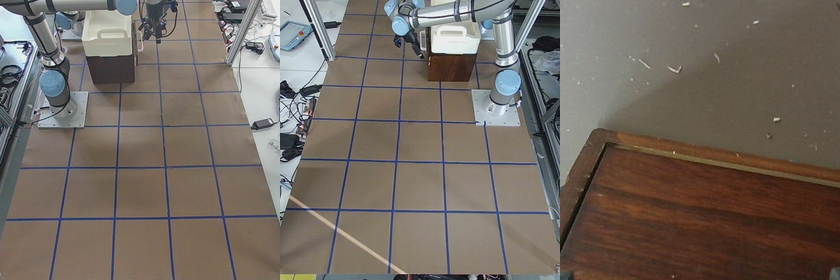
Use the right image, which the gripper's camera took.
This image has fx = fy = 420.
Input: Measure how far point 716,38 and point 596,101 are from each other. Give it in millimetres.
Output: 84 millimeters
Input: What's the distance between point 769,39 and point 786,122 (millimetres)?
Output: 54 millimeters
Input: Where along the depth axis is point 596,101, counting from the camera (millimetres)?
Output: 259 millimeters
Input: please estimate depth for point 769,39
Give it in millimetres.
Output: 223 millimeters
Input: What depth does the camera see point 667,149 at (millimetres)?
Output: 260 millimeters
